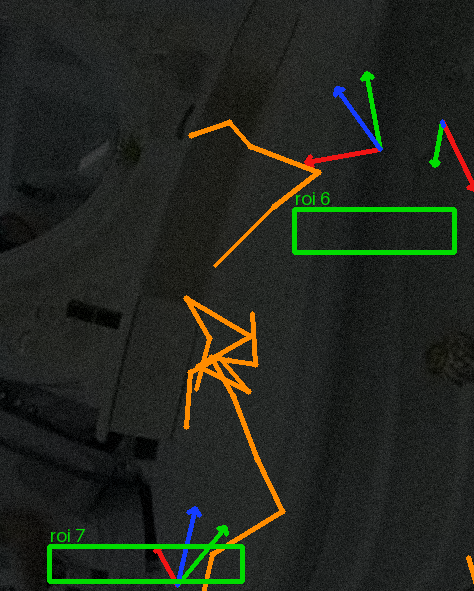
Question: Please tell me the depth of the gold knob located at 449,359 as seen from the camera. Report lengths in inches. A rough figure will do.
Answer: The depth of the gold knob located at 449,359 is 7 inches.

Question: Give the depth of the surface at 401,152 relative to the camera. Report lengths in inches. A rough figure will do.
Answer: The surface at 401,152 sits 8 inches from the camera.

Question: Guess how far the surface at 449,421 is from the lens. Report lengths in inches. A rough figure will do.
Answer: Relative to the camera, the surface at 449,421 sits at a depth of 7 inches.

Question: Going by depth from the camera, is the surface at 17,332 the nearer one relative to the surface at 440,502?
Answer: no

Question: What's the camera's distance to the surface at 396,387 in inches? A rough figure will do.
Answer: The photo places the surface at 396,387 at a depth of 7 inches.

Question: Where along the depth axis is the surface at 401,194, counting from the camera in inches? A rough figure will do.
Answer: The surface at 401,194 is at a depth of 8 inches.

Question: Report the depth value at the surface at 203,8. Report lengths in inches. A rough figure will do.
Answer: Measured from the camera, the surface at 203,8 is 23 inches away.

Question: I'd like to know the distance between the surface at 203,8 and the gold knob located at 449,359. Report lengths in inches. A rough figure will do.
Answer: Between the surface at 203,8 and the gold knob located at 449,359, the distance is 29 inches.

